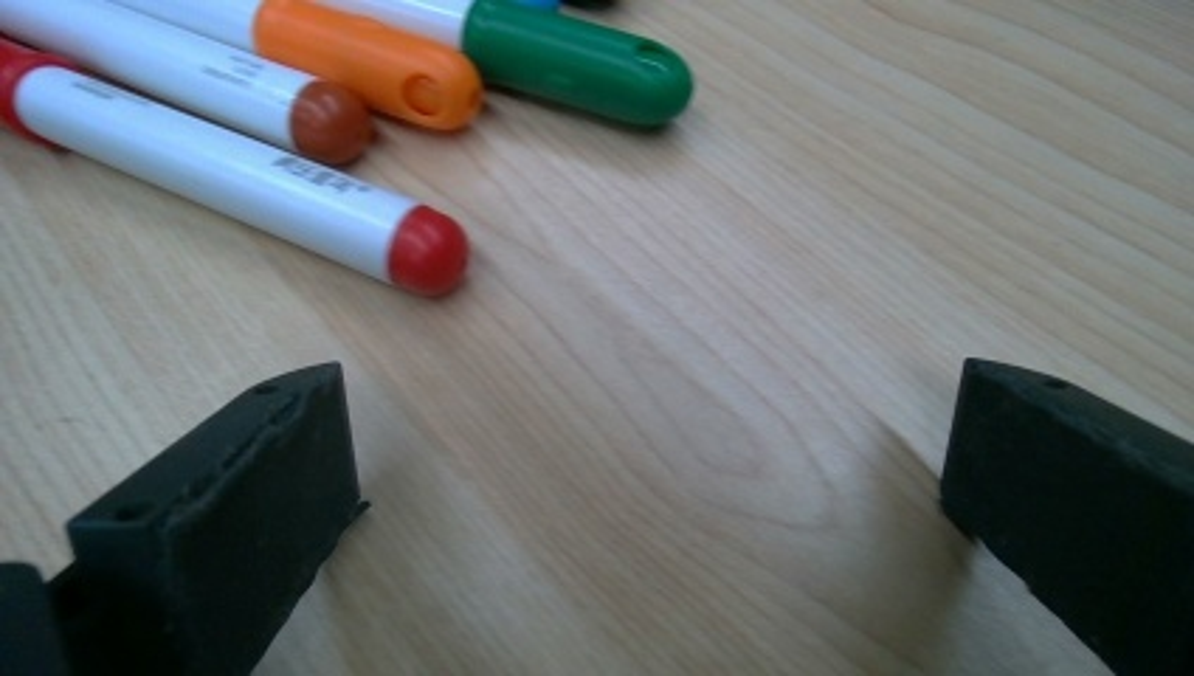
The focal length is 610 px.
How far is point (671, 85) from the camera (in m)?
0.119
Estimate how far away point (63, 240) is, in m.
0.116
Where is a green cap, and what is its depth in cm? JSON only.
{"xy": [578, 66], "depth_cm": 11.9}
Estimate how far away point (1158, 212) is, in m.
0.122
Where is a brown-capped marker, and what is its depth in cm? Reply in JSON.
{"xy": [198, 88], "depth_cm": 11.7}
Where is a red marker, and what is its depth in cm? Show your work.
Pixel: (232, 176)
Endpoints: (219, 212), (248, 139)
Span in pixels = √((248 - 219)² + (212 - 139)²) = 79 px
Actual span ≈ 1.4 cm
Distance from the camera = focal length · actual span / span in pixels = 610 · 1.4 / 79 = 10.8 cm
